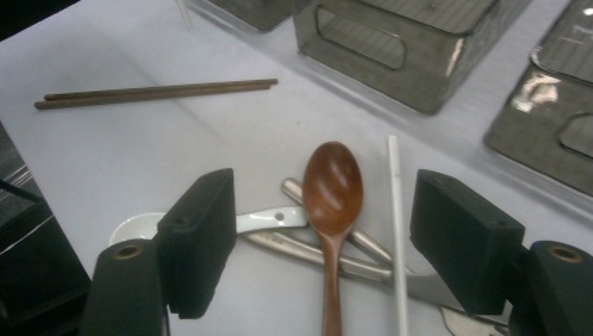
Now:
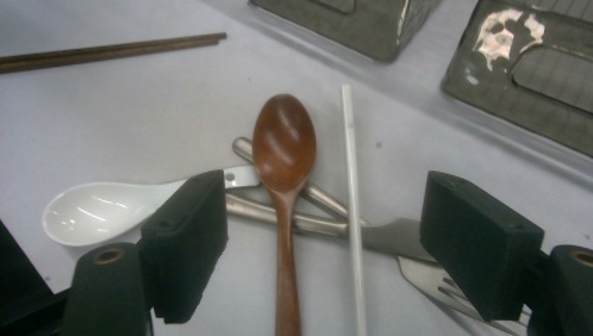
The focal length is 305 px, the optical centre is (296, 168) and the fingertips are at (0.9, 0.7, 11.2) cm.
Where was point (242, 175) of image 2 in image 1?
[291, 215]
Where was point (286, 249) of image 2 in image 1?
[332, 291]
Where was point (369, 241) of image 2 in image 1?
[414, 290]
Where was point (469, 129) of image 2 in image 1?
[513, 184]
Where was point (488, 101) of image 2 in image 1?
[533, 158]
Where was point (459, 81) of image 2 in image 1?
[502, 137]
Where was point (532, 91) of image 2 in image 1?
[578, 153]
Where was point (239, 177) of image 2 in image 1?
[288, 217]
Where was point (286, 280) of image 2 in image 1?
[331, 322]
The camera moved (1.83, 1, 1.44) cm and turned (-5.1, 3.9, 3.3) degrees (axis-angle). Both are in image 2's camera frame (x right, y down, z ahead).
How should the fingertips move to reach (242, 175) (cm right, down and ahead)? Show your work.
Same point in image 1: (291, 215)
Lens distortion: small
Corrected for the turn = (291, 215) rotated by (5.1, -3.9, -3.3) degrees = (272, 188)
Shift in x = 272 - 242 = 30 px
Pixels from centre = 272 - 296 = -24 px
Depth = (focal length * move right - pixels from centre * move ahead) / shift = (305 * 1.83 - (-24) * 1.44) / 30 = (558.15 - (-34.56)) / 30 = 592.71 / 30 = 19.8 cm
Right of the camera = (x - centre x) * depth / focal length = (242 - 296) * 19.8 / 305 = -3.5 cm
Down from the camera = (y - centre y) * depth / focal length = (175 - 168) * 19.8 / 305 = 0.5 cm
From the fingertips = (right, down, depth) - fingertips = (-3.5, 0.5, 19.8) - (0.9, 0.7, 11.2) = (-4.4, -0.2, 8.6) cm
Would the fingertips close on that exact spot? no
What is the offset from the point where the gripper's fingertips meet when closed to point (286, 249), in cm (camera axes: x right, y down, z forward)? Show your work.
Same point in image 1: (332, 291)
Lens distortion: small
Corrected for the turn = (332, 291) rotated by (5.1, -3.9, -3.3) degrees = (316, 258)
Shift in x = 316 - 286 = 30 px
Pixels from centre = 316 - 296 = 20 px
Depth = (focal length * move right - pixels from centre * move ahead) / shift = (305 * 1.83 - 20 * 1.44) / 30 = (558.15 - 28.8) / 30 = 529.35 / 30 = 17.6 cm
Right of the camera = (x - centre x) * depth / focal length = (286 - 296) * 17.6 / 305 = -0.6 cm
Down from the camera = (y - centre y) * depth / focal length = (249 - 168) * 17.6 / 305 = 4.7 cm
From the fingertips = (right, down, depth) - fingertips = (-0.6, 4.7, 17.6) - (0.9, 0.7, 11.2) = (-1.5, 4.0, 6.4) cm
Would the fingertips close on that exact spot? no
